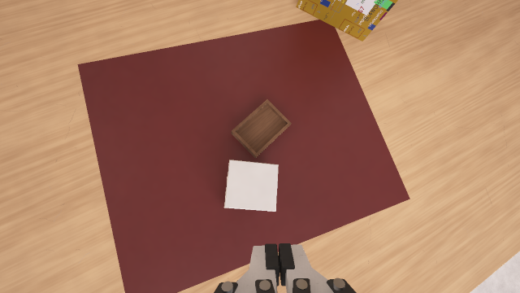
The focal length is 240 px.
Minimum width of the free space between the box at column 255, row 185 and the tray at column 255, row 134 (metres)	0.015 m
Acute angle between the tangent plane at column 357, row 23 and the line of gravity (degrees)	0 degrees
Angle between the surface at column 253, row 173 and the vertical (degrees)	90 degrees
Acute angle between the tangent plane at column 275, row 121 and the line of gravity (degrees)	89 degrees
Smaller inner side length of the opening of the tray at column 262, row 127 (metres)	0.043 m
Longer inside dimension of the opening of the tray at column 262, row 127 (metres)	0.066 m
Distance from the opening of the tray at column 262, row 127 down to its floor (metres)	0.008 m
